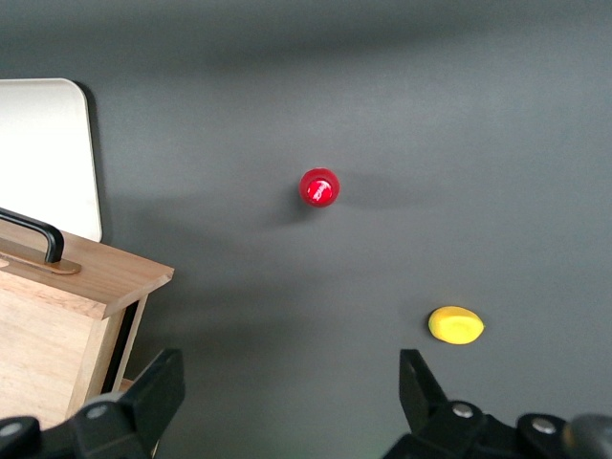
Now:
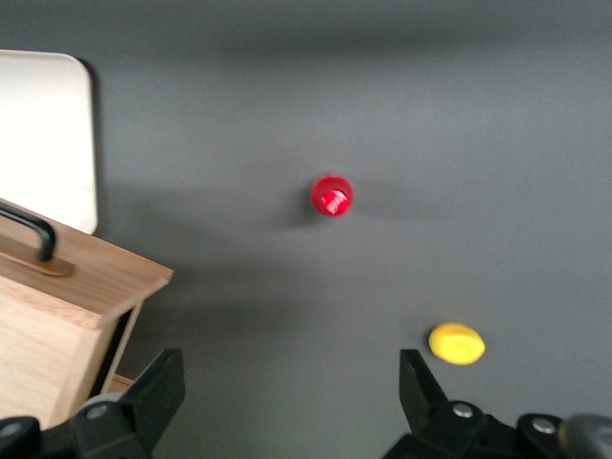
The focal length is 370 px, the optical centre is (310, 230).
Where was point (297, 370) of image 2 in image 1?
[303, 363]
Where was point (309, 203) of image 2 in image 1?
[299, 198]
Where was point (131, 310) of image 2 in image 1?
[136, 304]
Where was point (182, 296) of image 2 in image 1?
[187, 299]
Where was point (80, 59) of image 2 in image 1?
[76, 82]
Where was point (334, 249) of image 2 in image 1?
[328, 242]
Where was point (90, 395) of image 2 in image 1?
[103, 388]
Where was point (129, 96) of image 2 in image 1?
[124, 112]
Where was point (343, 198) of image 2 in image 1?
[327, 186]
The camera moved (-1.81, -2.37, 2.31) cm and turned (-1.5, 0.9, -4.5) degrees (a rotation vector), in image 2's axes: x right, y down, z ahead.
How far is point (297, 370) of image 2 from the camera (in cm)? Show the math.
Same point in image 1: (303, 363)
Lens distortion: small
Corrected for the turn = (303, 363) rotated by (1.5, -0.9, 4.5) degrees = (287, 351)
Parallax in y = 351 - 370 = -19 px
Pixels from centre = 351 - 230 = 121 px
Depth = (focal length * move down - pixels from centre * move ahead) / parallax = (370 * (-2.37) - 121 * 2.31) / (-19) = (-876.9 - 279.51) / (-19) = -1156.41 / (-19) = 60.9 cm
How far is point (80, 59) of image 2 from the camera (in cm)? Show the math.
Same point in image 1: (76, 82)
Lens distortion: small
Corrected for the turn = (76, 82) rotated by (1.5, -0.9, 4.5) degrees = (78, 50)
Parallax in y = 50 - 59 = -9 px, too small to triangulate
Depth ~ 52.2 cm
